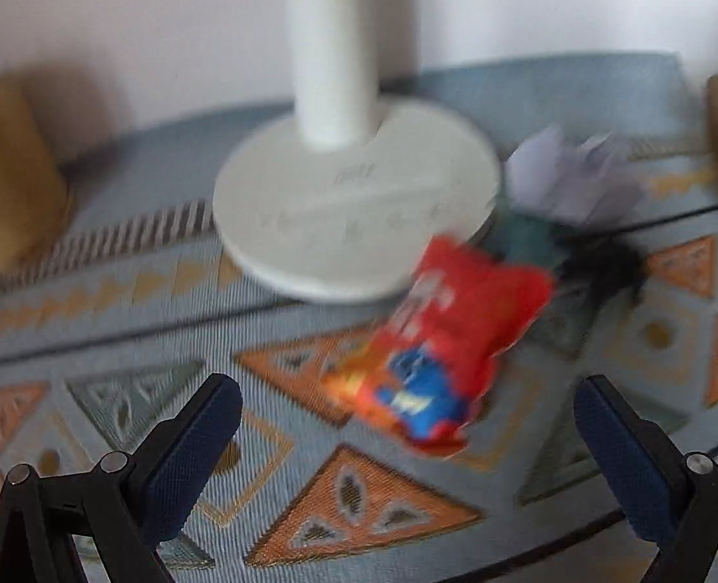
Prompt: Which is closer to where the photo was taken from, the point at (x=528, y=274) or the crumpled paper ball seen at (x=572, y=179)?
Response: the point at (x=528, y=274)

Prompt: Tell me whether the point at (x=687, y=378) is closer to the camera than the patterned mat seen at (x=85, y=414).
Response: yes

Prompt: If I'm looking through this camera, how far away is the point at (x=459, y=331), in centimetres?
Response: ~13.9 centimetres

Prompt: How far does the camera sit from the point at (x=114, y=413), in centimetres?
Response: ~15.8 centimetres

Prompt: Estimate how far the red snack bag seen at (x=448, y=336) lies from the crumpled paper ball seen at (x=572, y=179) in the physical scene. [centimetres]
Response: ~12.1 centimetres

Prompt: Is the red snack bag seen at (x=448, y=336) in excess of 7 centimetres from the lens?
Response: yes

